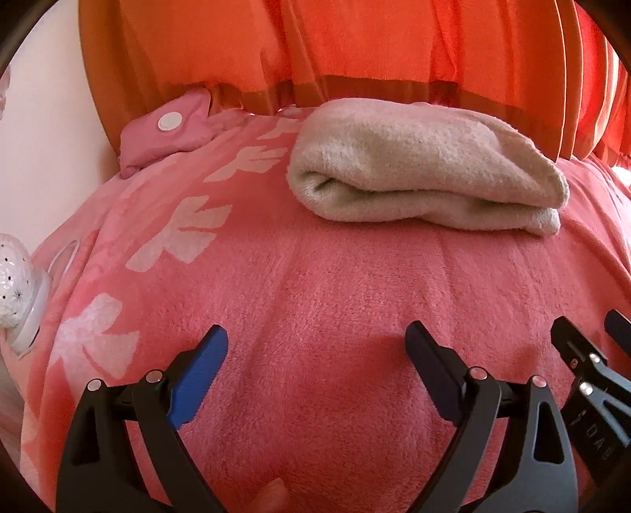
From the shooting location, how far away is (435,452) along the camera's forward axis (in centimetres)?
7.3

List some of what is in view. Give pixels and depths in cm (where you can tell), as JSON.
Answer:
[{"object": "orange curtain", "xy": [355, 47]}, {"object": "pink blanket", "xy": [316, 284], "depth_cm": 14.5}, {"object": "folded beige garment", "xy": [426, 178]}]

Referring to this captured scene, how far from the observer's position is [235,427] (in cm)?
9.0

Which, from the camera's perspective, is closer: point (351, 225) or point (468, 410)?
point (468, 410)

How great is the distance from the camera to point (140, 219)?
23.0 centimetres

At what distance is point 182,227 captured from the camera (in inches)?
8.10

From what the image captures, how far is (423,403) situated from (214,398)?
0.333ft

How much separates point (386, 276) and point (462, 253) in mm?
60

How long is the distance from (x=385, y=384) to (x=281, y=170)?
239 millimetres

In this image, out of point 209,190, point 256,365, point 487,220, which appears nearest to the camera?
point 256,365

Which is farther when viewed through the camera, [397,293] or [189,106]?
[189,106]

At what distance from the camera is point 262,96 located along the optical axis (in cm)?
40.2

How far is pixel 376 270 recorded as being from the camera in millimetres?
148

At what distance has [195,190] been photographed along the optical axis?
25.9cm

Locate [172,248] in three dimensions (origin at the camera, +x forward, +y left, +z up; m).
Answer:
(0.185, 0.124, 0.010)

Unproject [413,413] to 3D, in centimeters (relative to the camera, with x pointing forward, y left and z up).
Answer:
(8.9, -4.5, -7.0)

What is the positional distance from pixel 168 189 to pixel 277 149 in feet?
0.526

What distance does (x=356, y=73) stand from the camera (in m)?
0.381
